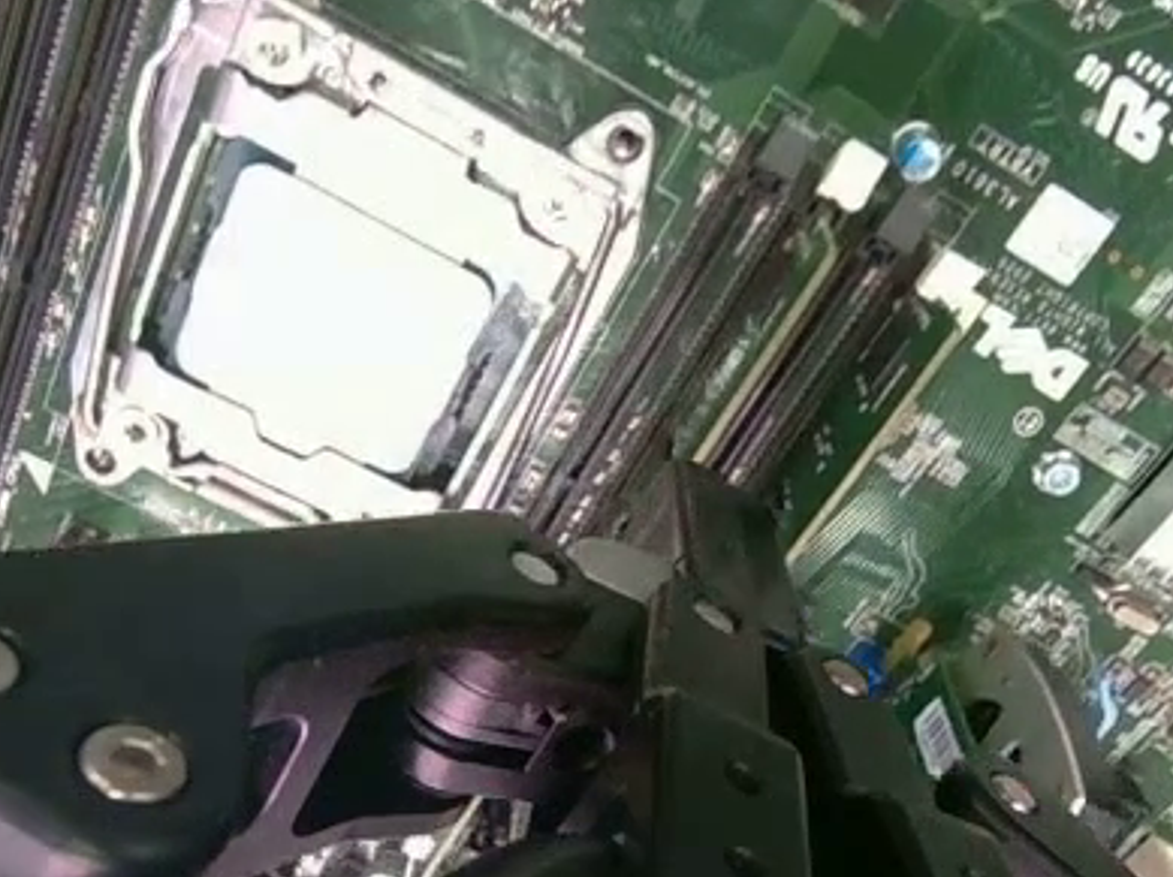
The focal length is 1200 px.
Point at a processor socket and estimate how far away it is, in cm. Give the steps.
Pixel: (357, 281)
Edges: (126, 161), (568, 382)
Apparent size = √((568 - 126)² + (382 - 161)²) = 494 px
True size ≈ 7.7 cm
Distance = focal length × true size / apparent size = 1200 × 7.7 / 494 = 18.7 cm
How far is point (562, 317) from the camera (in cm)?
19.5
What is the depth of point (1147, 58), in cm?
17.4
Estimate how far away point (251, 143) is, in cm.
17.9
